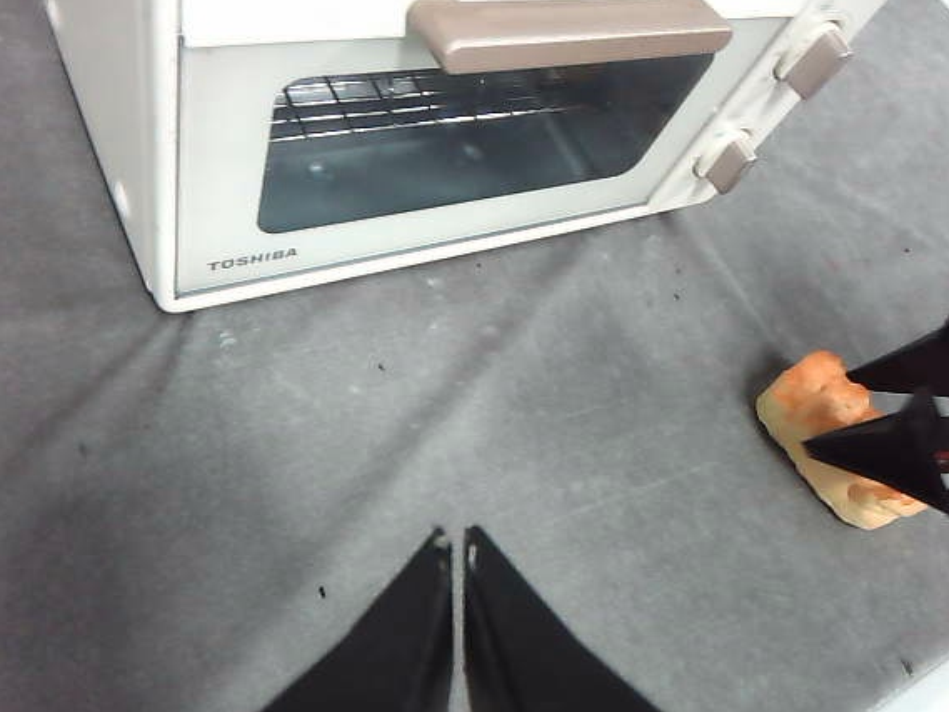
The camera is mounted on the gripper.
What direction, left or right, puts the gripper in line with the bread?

right

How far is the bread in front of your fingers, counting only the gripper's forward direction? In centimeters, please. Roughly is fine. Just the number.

28

